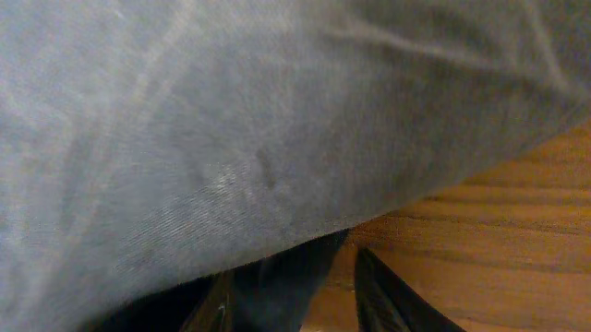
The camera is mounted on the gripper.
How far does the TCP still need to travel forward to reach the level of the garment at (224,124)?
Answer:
2.9 centimeters
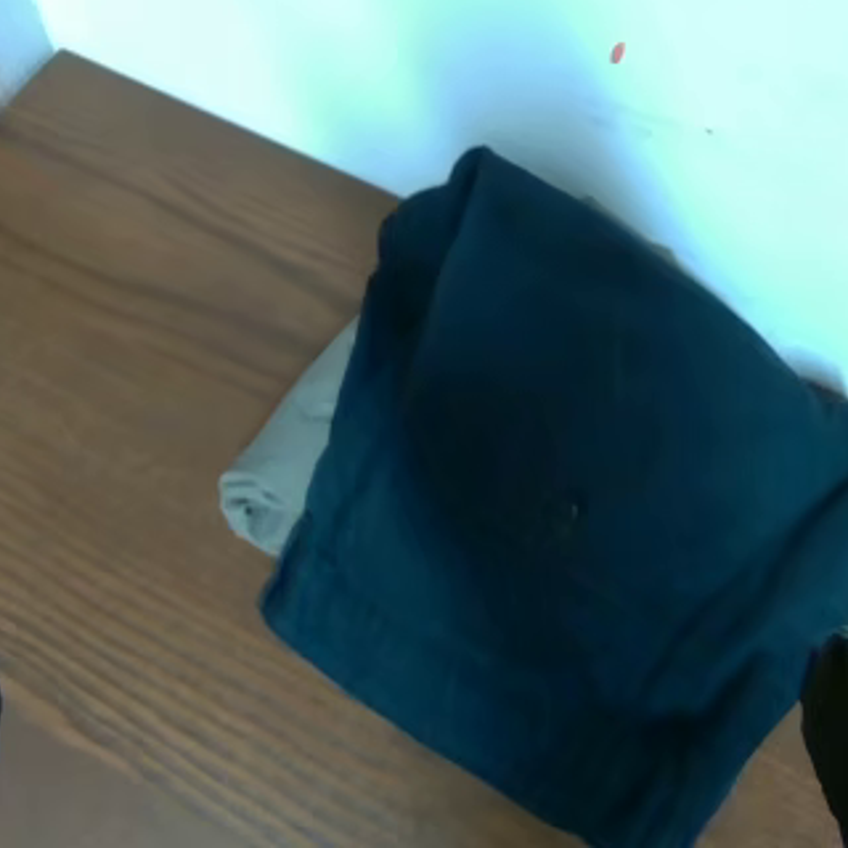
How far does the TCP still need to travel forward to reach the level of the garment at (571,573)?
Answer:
23.1 centimeters
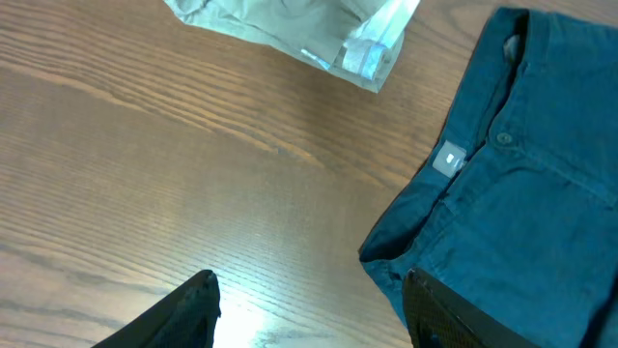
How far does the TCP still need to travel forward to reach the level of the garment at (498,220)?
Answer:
24.6 centimeters
